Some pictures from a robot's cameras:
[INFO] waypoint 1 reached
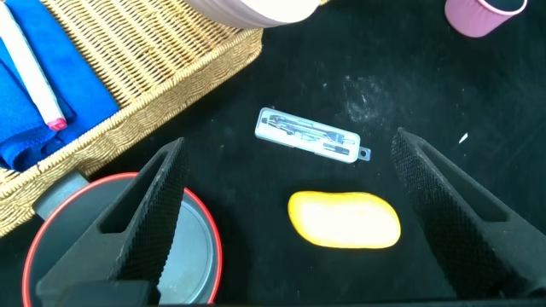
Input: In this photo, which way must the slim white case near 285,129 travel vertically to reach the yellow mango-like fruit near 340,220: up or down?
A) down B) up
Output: A
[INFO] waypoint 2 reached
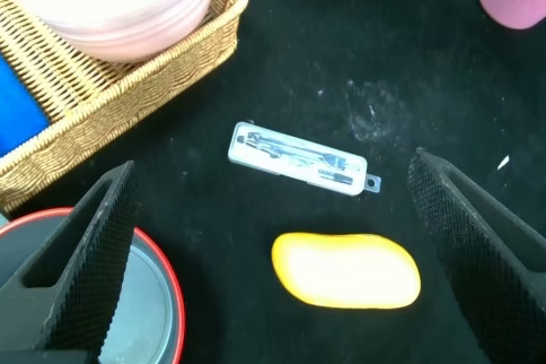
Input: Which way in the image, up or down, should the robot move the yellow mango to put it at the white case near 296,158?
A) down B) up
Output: B
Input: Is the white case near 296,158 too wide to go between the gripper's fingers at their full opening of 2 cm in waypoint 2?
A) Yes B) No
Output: A
